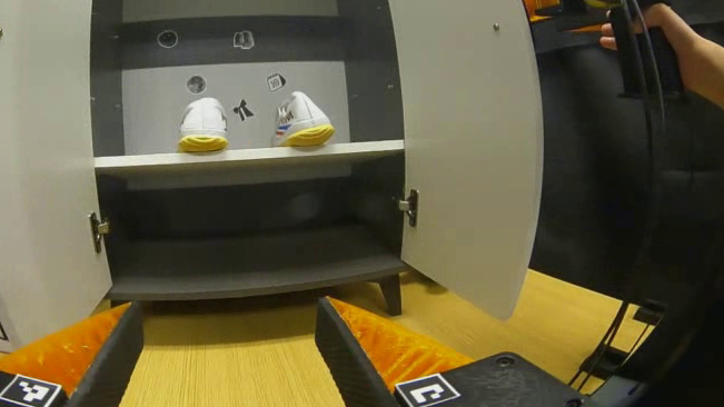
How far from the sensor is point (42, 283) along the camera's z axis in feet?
0.681

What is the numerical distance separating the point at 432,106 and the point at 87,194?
1.485 feet

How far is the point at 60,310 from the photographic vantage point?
23.2 centimetres

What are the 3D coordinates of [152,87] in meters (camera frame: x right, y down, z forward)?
(-0.407, -0.262, 0.579)

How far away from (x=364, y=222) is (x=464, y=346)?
0.336 meters

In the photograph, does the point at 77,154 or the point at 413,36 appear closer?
the point at 77,154

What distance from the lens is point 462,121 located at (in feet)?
1.299

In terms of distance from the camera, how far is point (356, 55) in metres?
0.653

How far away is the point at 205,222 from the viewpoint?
2.145 feet

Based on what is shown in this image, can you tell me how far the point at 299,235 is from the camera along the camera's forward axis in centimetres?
67.2

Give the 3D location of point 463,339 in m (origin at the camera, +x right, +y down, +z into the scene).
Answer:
(0.174, 0.239, 0.508)

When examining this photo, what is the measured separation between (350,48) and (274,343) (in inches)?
25.00

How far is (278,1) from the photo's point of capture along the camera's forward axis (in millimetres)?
631

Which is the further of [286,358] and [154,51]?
[154,51]

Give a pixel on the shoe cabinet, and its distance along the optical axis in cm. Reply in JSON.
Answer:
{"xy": [234, 70], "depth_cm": 63.9}

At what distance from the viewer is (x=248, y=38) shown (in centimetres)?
63.1

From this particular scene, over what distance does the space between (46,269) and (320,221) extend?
0.569 m

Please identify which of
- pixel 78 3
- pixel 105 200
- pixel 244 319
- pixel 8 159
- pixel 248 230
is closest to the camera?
pixel 8 159
